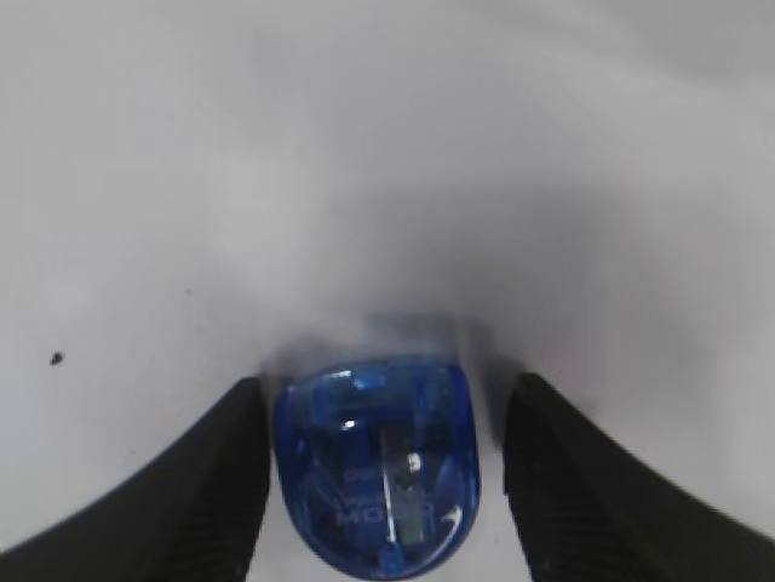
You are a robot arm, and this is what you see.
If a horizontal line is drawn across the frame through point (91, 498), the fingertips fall above it.
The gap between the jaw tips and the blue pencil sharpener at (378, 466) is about 0.019 m.
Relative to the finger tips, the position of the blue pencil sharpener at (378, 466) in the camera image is lower.
